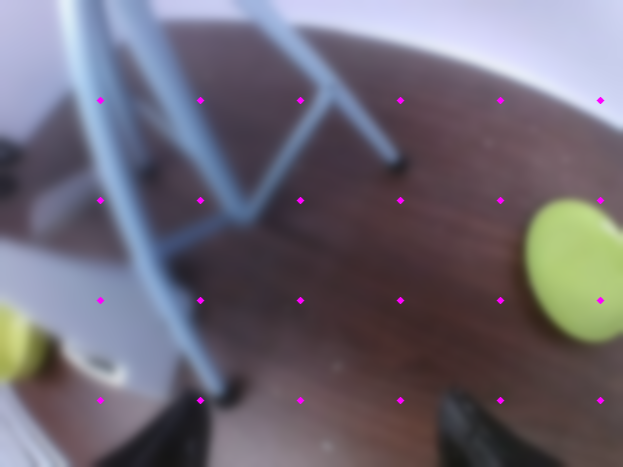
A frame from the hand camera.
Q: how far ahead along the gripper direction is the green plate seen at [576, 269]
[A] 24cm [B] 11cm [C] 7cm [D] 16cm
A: D
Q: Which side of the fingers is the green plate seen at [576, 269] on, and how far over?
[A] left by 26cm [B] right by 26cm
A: B
